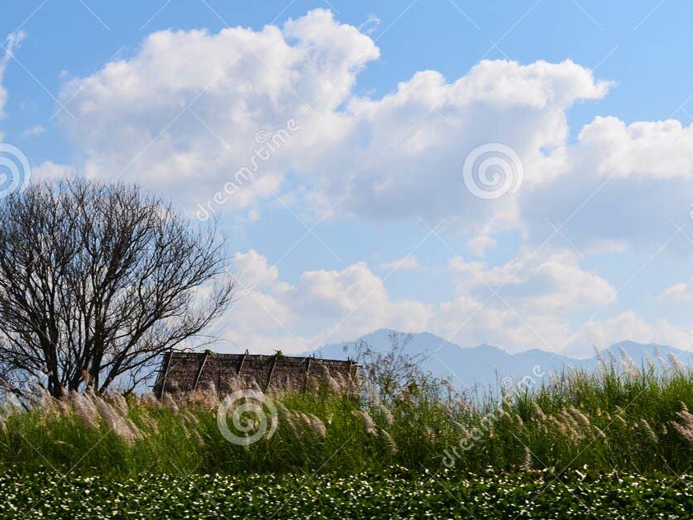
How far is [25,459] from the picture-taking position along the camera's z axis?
14.4 metres

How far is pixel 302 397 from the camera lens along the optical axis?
16.5 m

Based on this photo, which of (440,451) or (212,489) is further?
(440,451)

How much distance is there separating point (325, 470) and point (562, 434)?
3.11 m

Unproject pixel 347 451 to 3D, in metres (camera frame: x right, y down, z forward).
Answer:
(0.01, 2.52, 14.19)

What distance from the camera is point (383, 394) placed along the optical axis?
1627cm

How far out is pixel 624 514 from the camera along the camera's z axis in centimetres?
1072

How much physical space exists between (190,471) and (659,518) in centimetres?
622

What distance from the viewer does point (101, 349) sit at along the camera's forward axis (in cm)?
4122

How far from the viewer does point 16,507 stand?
11.5 metres

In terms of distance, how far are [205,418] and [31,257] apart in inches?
1075

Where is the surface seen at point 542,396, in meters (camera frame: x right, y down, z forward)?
(2.79, 1.94, 15.36)

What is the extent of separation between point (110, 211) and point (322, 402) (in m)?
27.4

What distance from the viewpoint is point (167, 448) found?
1454 cm

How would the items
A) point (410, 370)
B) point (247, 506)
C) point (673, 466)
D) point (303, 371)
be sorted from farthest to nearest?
point (303, 371), point (410, 370), point (673, 466), point (247, 506)

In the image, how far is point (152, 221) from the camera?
139 feet

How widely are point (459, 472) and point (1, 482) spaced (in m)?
5.55

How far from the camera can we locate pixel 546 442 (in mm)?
13946

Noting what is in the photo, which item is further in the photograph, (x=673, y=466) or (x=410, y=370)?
(x=410, y=370)

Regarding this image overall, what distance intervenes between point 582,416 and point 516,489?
2.45m

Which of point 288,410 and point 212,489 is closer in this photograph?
point 212,489

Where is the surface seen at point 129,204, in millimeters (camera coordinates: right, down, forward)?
(-8350, -2118, 42201)

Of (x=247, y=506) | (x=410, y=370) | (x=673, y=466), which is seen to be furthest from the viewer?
(x=410, y=370)
